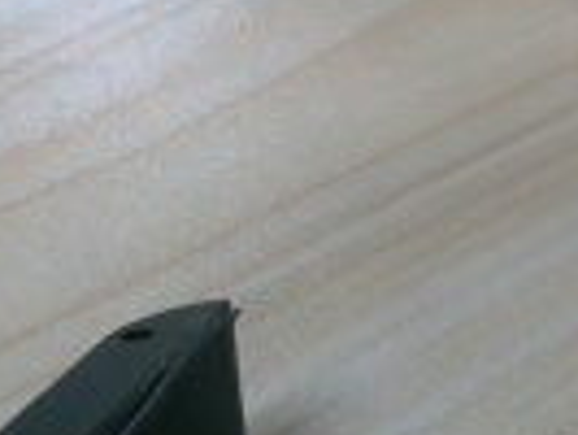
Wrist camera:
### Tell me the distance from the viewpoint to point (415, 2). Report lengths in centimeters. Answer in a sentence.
The estimated depth of point (415, 2) from the camera is 14.6 cm.

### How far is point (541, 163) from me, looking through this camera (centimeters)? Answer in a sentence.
Measured from the camera, point (541, 163) is 12.6 cm away.

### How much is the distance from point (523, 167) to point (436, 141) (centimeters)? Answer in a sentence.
The vector from point (523, 167) to point (436, 141) has a length of 1.3 cm.

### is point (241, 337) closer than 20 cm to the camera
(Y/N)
Y

